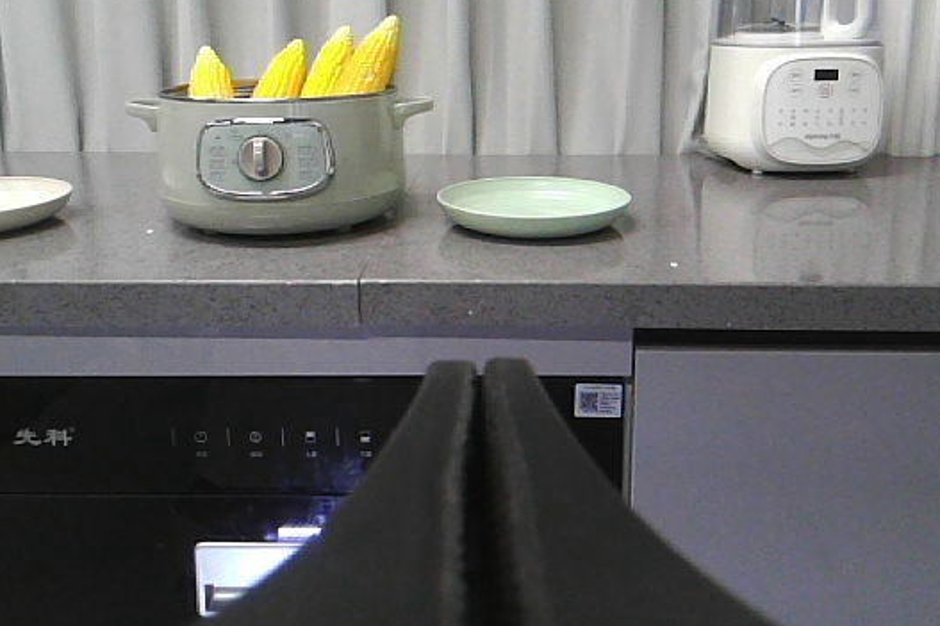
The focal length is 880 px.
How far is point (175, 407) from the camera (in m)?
0.770
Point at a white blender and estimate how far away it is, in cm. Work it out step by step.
Pixel: (792, 106)
Edges: (715, 23), (879, 27)
Size in the image = sqrt((879 - 715)^2 + (27 - 23)^2) = 164 px
Real size ≈ 22.2 cm
Distance = focal length * real size / size in the image = 880 * 22.2 / 164 = 119.1 cm
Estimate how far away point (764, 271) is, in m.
0.754
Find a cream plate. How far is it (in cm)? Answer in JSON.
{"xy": [500, 197], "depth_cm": 97.6}
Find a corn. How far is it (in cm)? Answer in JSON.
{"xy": [286, 75], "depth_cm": 97.1}
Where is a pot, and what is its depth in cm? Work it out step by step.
Pixel: (250, 164)
Edges: (279, 100), (279, 232)
Size in the image = 232 - 100 = 132 px
Real size ≈ 12.3 cm
Distance = focal length * real size / size in the image = 880 * 12.3 / 132 = 82.0 cm
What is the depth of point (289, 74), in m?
0.975
